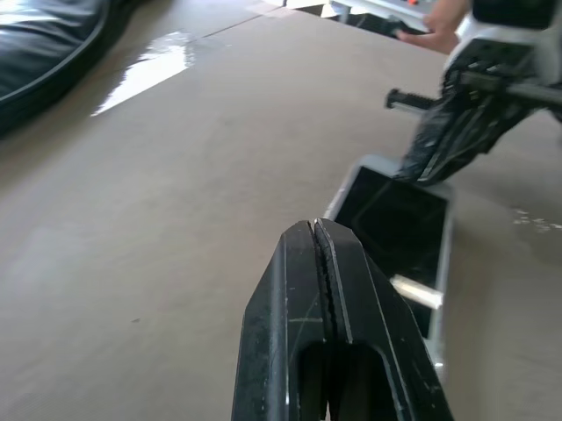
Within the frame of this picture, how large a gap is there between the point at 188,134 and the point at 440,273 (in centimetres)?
17.5

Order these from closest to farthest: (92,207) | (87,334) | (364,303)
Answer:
(364,303) < (87,334) < (92,207)

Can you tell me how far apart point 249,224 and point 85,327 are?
83 mm

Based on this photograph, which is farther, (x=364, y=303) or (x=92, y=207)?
(x=92, y=207)

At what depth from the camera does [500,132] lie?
0.650 ft

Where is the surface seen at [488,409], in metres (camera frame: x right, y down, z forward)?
(0.074, 0.071, 0.122)

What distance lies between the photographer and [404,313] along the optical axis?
63 mm

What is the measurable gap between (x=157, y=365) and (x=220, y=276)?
43 mm

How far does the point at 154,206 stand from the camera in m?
0.175

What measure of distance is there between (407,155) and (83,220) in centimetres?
17.5

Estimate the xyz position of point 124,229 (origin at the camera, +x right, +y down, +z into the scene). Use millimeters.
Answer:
(-73, 8, 161)

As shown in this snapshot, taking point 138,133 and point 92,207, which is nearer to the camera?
point 92,207

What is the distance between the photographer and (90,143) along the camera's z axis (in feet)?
0.681

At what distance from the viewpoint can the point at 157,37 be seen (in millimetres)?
365

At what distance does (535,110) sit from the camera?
0.188 m

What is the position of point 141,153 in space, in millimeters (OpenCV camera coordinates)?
(-84, -35, 209)

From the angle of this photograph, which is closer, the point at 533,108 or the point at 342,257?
the point at 342,257

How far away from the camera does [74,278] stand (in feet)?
0.449

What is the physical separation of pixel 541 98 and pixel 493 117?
0.075 feet

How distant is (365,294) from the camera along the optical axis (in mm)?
64

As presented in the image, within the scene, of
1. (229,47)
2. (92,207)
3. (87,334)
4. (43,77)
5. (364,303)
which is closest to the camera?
(364,303)

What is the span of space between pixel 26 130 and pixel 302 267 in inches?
8.60

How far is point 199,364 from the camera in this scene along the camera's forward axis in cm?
11.8
